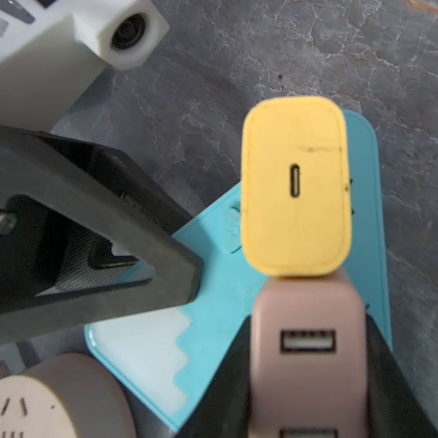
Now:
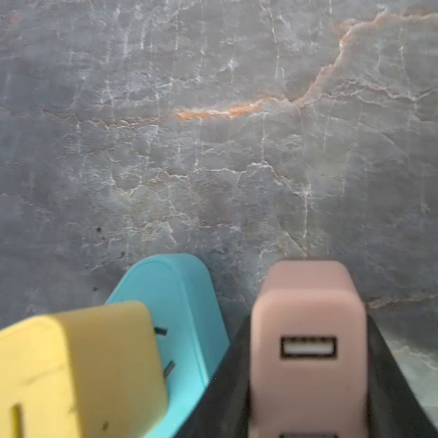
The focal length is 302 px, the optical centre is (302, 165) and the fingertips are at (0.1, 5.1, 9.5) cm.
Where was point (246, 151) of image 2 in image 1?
out of view
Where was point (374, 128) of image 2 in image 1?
out of view
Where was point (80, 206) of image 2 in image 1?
[266, 46]
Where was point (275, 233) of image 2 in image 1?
out of view
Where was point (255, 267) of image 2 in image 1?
out of view
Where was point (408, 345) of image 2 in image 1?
out of view
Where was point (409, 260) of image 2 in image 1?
out of view
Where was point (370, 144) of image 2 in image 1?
out of view
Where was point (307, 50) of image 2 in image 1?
out of view
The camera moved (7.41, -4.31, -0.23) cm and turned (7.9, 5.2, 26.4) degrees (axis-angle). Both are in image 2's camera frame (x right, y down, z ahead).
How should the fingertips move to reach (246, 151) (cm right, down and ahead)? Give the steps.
Match in image 1: out of view, so can't triangulate
Depth ≈ 15.1 cm
Right of the camera = (x - centre x) × depth / focal length = (246 - 302) × 15.1 / 302 = -2.8 cm
Down from the camera = (y - centre y) × depth / focal length = (151 - 165) × 15.1 / 302 = -0.7 cm
Offset = (right, down, depth) - fingertips = (-2.8, -0.7, 15.1) - (0.1, 5.1, 9.5) = (-2.9, -5.8, 5.6) cm
Between the fingers? no
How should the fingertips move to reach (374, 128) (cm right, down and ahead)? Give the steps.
Match in image 1: out of view, so can't triangulate
Depth ≈ 13.5 cm
Right of the camera ≈ 3.2 cm
Down from the camera ≈ -1.5 cm
Offset = (right, down, depth) - fingertips = (3.2, -1.5, 13.5) - (0.1, 5.1, 9.5) = (3.1, -6.6, 4.0) cm
Between the fingers? no
